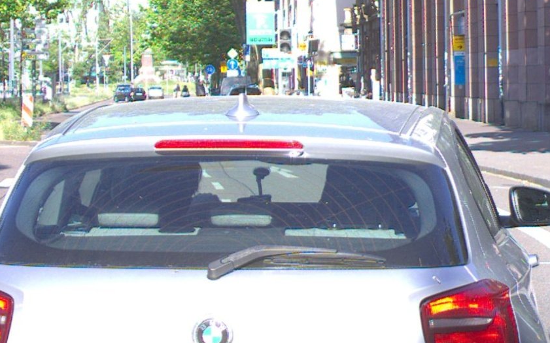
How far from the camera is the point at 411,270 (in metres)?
5.64

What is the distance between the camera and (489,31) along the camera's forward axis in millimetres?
75194

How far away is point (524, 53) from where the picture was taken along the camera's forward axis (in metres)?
66.4

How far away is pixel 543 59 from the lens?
205 ft

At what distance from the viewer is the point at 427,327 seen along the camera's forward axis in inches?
223

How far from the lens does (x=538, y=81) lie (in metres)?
65.9

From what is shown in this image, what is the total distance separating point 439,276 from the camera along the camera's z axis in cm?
566

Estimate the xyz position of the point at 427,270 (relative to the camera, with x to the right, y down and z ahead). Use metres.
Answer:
(0.38, 0.25, 5.66)

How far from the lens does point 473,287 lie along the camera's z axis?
5.75m

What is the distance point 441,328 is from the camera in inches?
227

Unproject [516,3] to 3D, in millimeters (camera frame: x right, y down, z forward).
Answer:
(7725, -5343, 71338)
